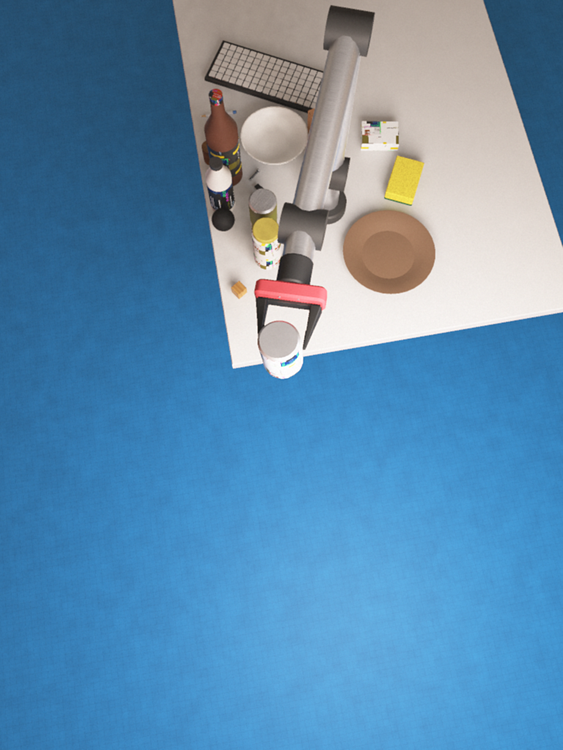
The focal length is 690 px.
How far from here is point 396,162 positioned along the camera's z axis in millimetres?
1714

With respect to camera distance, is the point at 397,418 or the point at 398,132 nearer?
the point at 398,132

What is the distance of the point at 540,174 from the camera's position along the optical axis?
2.657m

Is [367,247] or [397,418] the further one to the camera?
[397,418]

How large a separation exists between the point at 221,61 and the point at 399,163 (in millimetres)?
557

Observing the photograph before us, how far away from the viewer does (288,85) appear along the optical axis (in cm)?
180.3

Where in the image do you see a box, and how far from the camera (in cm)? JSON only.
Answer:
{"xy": [380, 135], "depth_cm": 173.9}

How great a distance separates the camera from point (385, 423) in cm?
238.7

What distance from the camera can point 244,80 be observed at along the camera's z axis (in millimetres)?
1804

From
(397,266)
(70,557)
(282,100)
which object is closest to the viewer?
(397,266)

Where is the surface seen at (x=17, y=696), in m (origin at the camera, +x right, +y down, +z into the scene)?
(-0.826, 1.008, 2.154)

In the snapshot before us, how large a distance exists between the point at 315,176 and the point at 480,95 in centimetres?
80.8

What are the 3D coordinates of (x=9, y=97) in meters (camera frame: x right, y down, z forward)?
(-1.100, -1.126, 2.781)

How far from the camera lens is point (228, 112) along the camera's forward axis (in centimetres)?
178.8

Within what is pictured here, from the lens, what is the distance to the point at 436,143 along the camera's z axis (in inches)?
69.47

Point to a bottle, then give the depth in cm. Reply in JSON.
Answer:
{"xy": [223, 136], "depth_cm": 154.5}

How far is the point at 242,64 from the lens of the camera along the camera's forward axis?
1819 mm

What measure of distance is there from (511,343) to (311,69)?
1.208 metres

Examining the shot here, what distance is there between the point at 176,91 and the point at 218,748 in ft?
7.883
